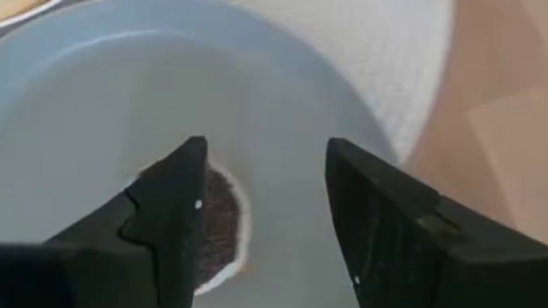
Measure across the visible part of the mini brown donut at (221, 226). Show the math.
Actual size ≈ 4.2 cm
Edge pixels: (221, 282), (231, 173)
Size in pixels = √((231 - 221)² + (282 - 173)²) = 109 px
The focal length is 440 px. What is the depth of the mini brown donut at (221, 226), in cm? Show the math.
Depth = focal length × actual size / size in pixels = 440 × 4.2 / 109 = 17.0 cm
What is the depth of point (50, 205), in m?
0.17
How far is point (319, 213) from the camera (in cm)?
17.5
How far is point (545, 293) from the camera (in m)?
0.04
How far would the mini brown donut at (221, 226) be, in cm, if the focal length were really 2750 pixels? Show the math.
Depth = focal length × actual size / size in pixels = 2750 × 4.2 / 109 = 106.0 cm
